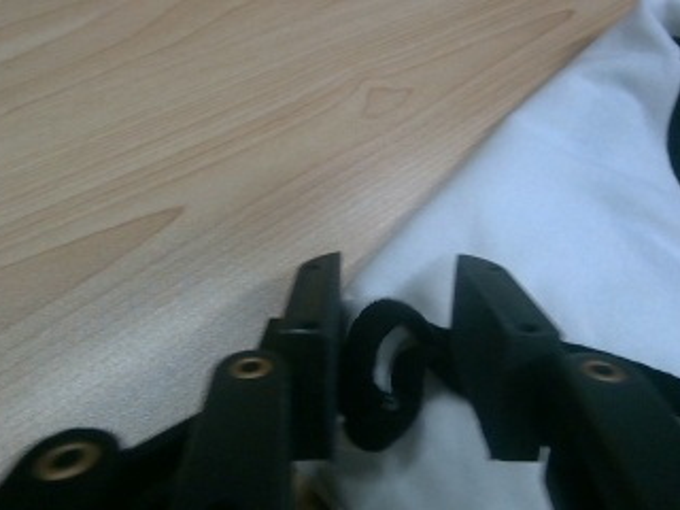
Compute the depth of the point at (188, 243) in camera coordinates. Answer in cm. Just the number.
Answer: 11.9
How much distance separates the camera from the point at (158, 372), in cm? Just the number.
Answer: 10.4
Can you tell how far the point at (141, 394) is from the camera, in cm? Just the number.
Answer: 10.1
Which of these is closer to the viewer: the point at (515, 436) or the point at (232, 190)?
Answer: point at (515, 436)
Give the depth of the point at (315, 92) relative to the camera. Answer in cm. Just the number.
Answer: 14.9
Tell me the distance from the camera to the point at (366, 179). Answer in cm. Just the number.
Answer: 13.5
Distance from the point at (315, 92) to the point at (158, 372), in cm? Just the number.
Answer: 9.7
